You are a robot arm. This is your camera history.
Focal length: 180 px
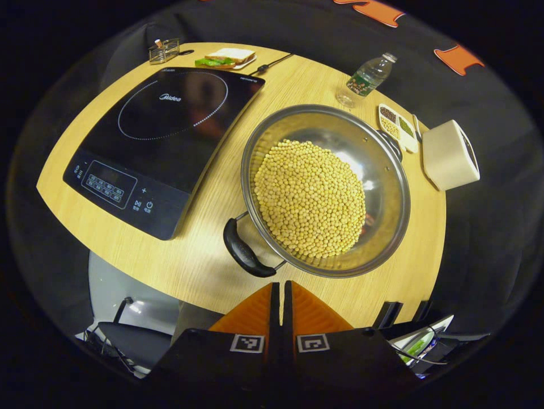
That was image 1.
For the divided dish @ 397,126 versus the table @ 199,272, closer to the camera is the table.
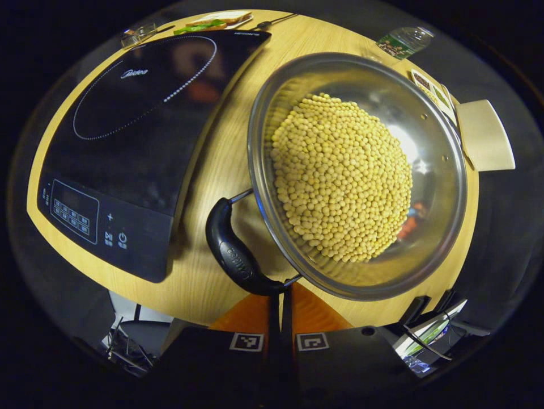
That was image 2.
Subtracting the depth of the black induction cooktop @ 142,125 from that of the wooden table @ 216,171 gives 0.05 m.
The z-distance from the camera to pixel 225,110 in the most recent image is 0.14 m.
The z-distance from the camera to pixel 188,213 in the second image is 0.14 m.
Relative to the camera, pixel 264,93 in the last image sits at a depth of 0.09 m.
